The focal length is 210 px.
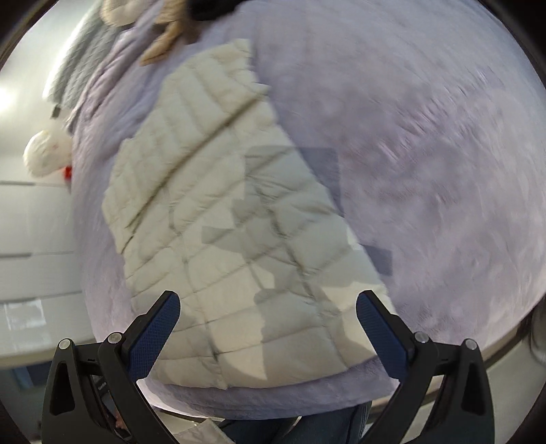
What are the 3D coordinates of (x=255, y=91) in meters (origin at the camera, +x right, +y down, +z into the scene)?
(-0.017, -0.180, 0.225)

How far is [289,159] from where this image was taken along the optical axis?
0.22 metres

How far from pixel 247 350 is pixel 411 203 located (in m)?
0.21

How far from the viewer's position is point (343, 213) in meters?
0.19

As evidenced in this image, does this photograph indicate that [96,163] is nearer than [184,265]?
No

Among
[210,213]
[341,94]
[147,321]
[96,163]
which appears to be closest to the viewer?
[147,321]

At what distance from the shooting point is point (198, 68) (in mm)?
270

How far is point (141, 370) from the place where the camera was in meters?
0.06

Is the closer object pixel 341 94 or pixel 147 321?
pixel 147 321

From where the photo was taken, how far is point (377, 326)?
0.08m

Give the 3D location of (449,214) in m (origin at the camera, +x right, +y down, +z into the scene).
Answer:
(0.153, -0.015, 0.129)

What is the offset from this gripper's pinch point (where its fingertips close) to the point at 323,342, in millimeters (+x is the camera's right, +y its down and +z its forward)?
(46, 58, 32)

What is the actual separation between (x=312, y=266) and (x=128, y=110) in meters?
0.68

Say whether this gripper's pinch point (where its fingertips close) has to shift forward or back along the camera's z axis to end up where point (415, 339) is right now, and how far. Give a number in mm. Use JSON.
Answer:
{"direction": "back", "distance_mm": 72}

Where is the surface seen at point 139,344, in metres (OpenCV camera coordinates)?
(-0.052, 0.045, 0.065)

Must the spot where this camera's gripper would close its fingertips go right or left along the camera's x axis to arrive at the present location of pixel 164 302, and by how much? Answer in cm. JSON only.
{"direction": "left", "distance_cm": 5.4}

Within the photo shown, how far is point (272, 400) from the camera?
0.23 metres

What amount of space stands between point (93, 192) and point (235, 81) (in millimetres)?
713

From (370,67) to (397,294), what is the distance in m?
0.25

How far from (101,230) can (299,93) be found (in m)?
0.66

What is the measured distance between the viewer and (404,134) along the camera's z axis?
0.16m

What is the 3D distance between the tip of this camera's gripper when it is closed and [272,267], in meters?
0.07

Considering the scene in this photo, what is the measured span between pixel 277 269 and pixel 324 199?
0.268ft

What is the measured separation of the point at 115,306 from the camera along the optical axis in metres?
0.47

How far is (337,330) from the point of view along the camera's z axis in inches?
6.11

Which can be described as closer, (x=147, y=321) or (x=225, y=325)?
(x=147, y=321)

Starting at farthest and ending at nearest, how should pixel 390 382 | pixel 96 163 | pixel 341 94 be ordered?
pixel 96 163 > pixel 341 94 > pixel 390 382
